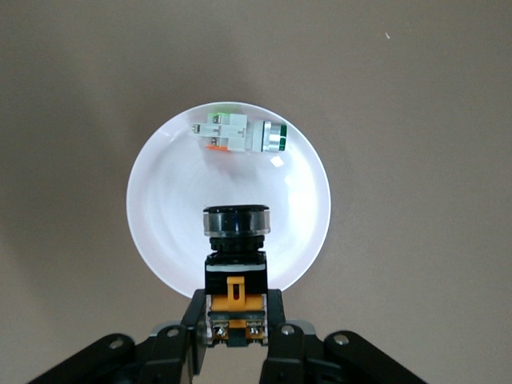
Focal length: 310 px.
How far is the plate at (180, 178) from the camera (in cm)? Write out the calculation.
Actual size ~ 18.5 cm
Edge pixels: (126, 205), (329, 190)
Apparent size = sqrt((329 - 126)**2 + (205 - 190)**2) = 204 px
Depth = focal length * actual size / apparent size = 310 * 18.5 / 204 = 28.1 cm
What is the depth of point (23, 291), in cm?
31.1
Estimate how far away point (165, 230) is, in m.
0.298
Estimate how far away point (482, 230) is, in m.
0.291
